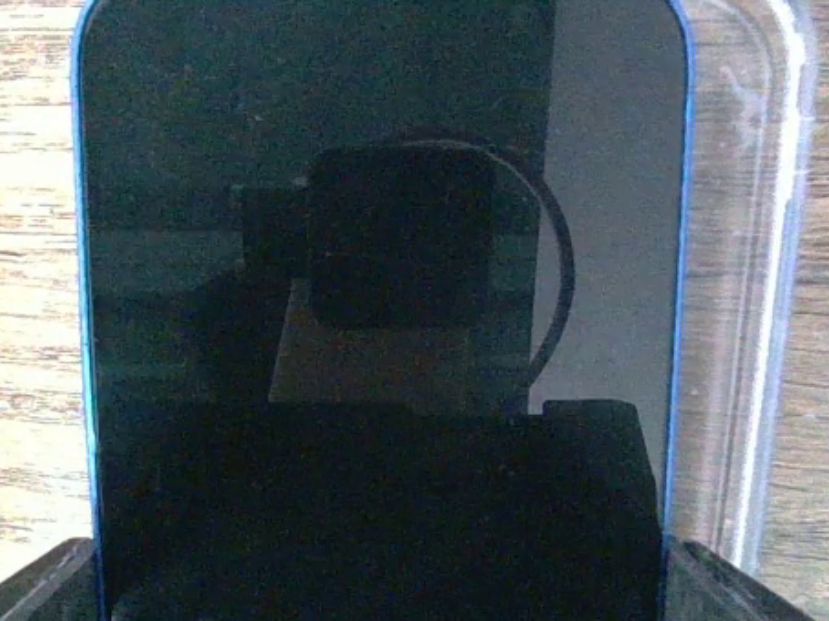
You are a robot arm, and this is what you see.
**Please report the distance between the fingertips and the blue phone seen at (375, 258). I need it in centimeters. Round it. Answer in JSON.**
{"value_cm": 4}

